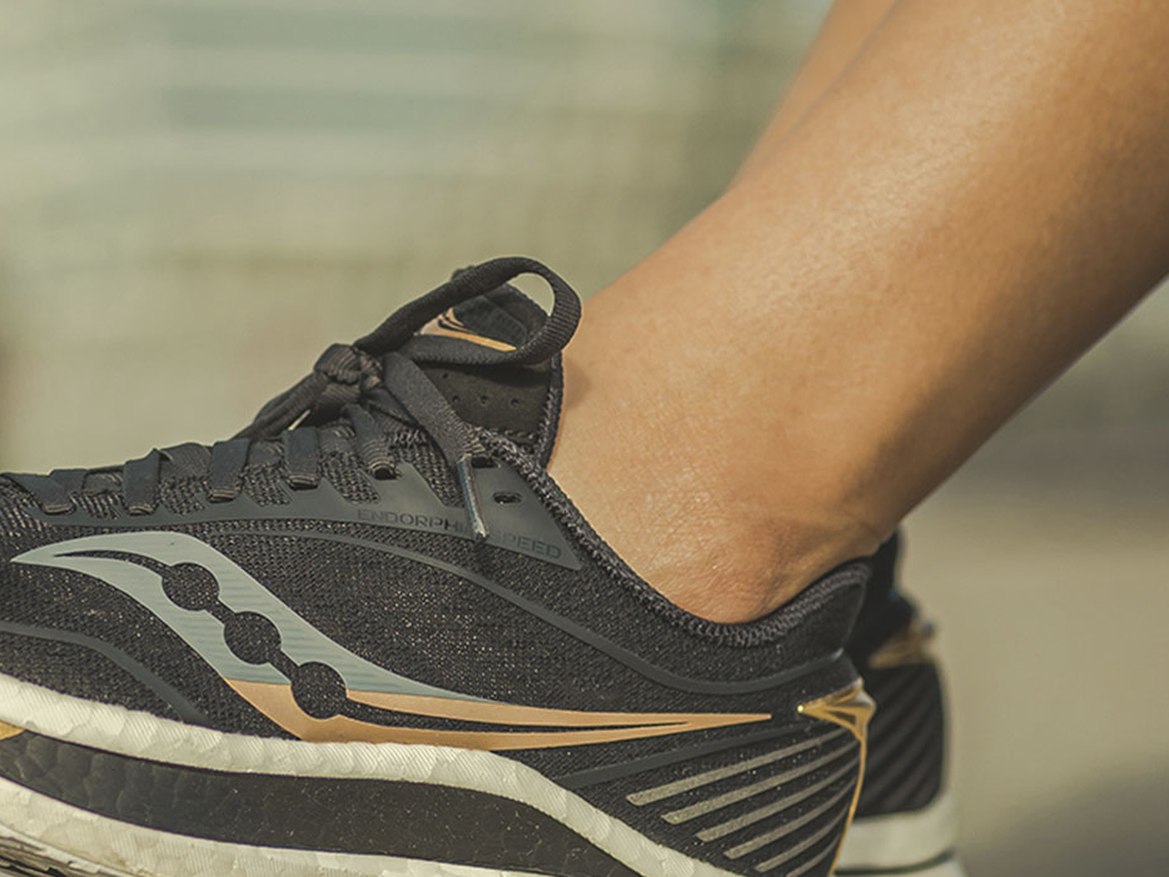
Query: What is the Euclidean distance between the black running shoe at [294, 681] and the saucony logo at [339, 673] in cm? Digits only.
Result: 1.0
Query: Please give distance of pixel [510, 875] from pixel [238, 861]. Report lengths in cm. Digits only.
Result: 5.8
Query: Tell me how far it is between pixel [859, 124] and pixel [694, 434]. Report lengths in cm. Digits only.
Result: 7.7
Query: what is distance of pixel [510, 875] to the camera
Report lengths in cm. Digits only.
Result: 59.9
Query: How far is the saucony logo at [339, 673] from where the picture was taken in cm? Digits only.
Result: 60.0
Query: Depth to the black running shoe at [294, 681], please. Report lengths in cm. Digits only.
Result: 59.9
Query: What's the range from the camera to pixel [238, 861] in cm? Digits only.
Result: 58.5
Query: How far is pixel [859, 124] from me, looking through this camera in cm? Digits only.
Result: 62.1
